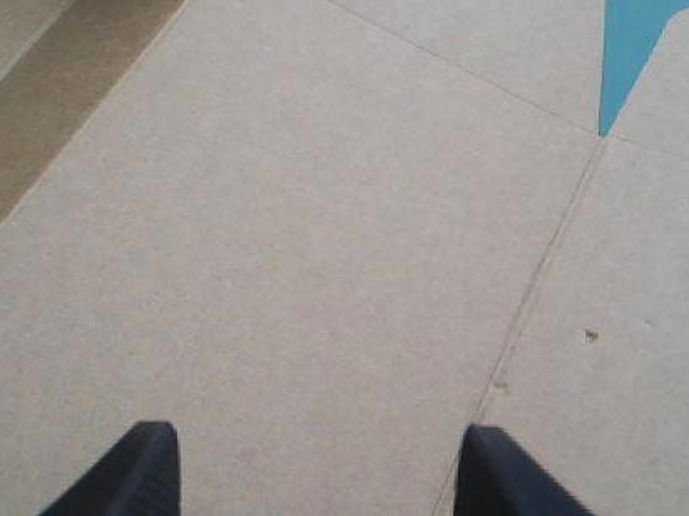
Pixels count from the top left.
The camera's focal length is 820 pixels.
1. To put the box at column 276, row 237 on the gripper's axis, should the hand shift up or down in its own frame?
Down
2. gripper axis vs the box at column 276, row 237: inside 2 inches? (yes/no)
Yes
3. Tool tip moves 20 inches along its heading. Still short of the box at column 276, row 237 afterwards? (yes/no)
No
